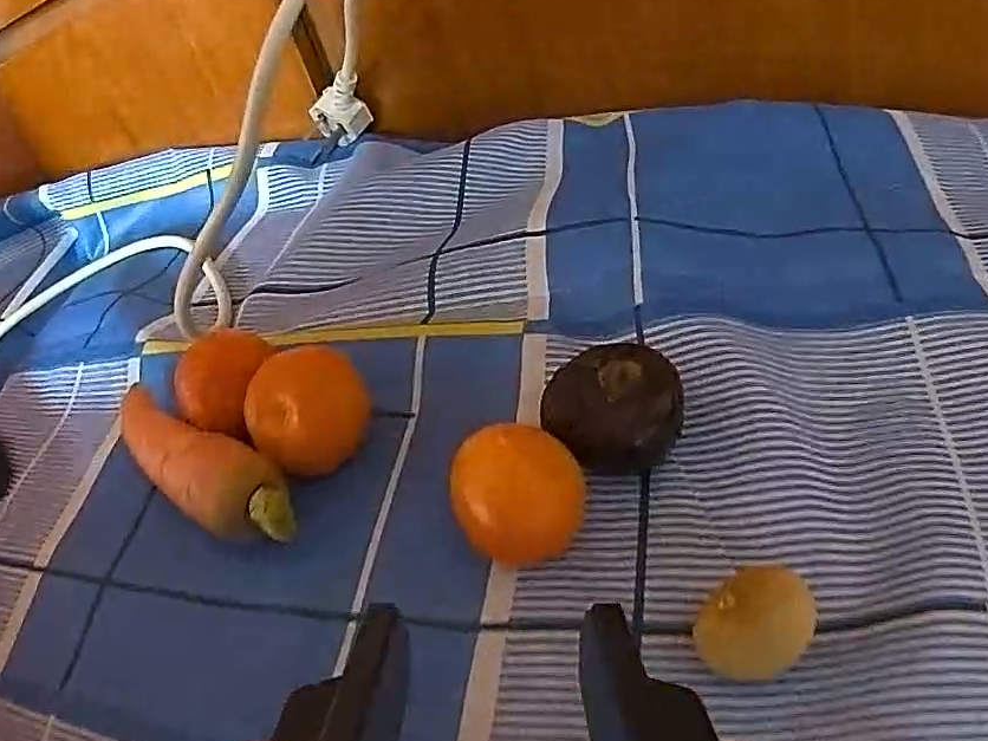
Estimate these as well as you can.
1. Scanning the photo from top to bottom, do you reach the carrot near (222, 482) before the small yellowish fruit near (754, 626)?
Yes
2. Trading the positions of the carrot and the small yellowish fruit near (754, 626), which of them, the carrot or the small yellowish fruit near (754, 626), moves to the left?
The small yellowish fruit
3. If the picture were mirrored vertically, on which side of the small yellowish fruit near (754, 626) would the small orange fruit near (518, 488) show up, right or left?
Left
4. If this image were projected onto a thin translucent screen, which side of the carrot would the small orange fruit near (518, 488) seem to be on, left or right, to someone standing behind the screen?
Left
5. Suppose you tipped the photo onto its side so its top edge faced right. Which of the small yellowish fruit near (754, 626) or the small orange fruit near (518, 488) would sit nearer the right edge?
The small orange fruit
